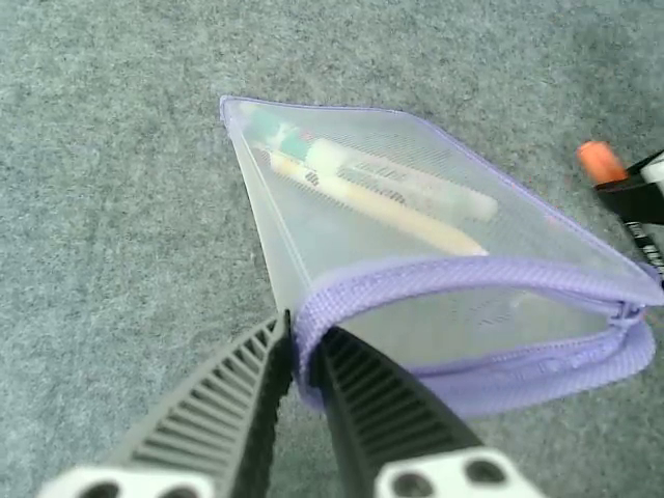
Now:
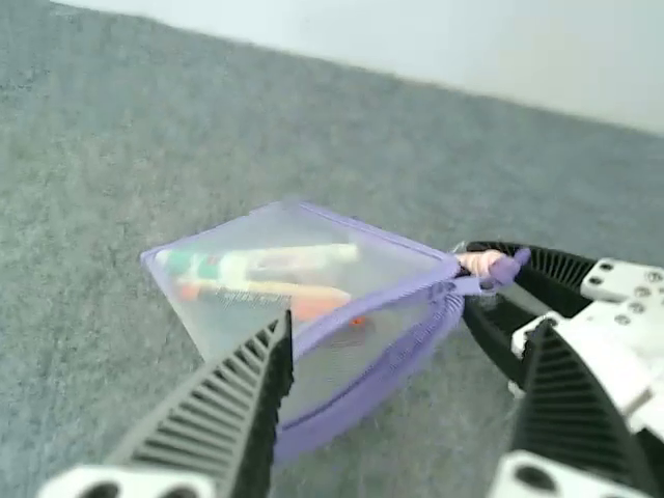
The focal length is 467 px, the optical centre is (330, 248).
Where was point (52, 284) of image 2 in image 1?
[99, 131]
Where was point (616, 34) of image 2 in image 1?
out of view
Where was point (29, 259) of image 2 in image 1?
[72, 95]
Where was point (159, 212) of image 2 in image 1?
[228, 49]
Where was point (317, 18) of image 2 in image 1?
out of view
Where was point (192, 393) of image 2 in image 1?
on the gripper
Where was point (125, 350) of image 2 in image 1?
[179, 223]
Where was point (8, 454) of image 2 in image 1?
[52, 321]
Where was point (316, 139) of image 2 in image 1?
out of view
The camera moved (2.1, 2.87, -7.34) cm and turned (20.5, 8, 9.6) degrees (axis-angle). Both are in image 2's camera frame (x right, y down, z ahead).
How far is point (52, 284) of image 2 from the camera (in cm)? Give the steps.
In image 1: (99, 131)
Lens distortion: small
Corrected for the turn = (99, 131) rotated by (-20.5, -8, -9.6) degrees = (11, 346)
Shift in y = 346 − 284 = 62 px
Pixels from centre = 346 − 248 = 98 px
Depth = (focal length × move down − pixels from centre × move ahead) ÷ shift = (467 × 2.87 − 98 × (-7.34)) ÷ 62 = (1340.29 − (-719.32)) ÷ 62 = 2059.61 ÷ 62 = 33.2 cm
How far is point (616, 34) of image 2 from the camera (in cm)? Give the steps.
In image 1: out of view, so can't triangulate
Depth ≈ 51.8 cm
